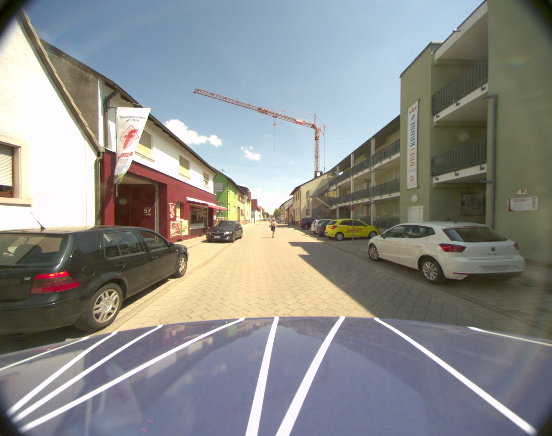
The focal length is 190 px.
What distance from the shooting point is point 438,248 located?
4.42 meters

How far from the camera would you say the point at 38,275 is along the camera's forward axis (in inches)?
88.8

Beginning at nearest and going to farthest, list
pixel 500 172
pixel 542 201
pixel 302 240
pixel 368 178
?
pixel 542 201 → pixel 500 172 → pixel 302 240 → pixel 368 178

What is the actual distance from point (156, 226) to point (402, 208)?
14.6m

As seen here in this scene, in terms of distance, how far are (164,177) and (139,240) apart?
823 cm

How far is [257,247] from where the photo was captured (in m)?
11.3

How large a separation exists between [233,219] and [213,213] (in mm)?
12089

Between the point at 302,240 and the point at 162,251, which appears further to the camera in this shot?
the point at 302,240

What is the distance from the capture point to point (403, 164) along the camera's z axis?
11596mm

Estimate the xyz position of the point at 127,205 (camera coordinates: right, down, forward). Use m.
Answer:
(-8.44, -0.82, 10.92)

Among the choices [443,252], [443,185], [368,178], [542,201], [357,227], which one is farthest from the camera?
[368,178]

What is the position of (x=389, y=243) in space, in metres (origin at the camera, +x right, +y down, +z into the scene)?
(3.53, 0.73, 6.10)

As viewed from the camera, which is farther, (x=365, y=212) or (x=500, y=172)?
(x=365, y=212)

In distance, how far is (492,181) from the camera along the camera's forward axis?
22.9 ft

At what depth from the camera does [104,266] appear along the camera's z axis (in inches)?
118

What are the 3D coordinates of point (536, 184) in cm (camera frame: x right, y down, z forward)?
(778, -108, 582)

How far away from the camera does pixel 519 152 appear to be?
620 centimetres

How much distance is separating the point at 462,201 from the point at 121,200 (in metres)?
18.0

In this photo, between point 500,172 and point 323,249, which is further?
point 323,249

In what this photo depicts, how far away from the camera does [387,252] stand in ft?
20.4

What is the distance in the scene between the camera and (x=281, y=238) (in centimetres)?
1655

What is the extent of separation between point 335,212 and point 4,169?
3411 cm

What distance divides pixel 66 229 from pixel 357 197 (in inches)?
885
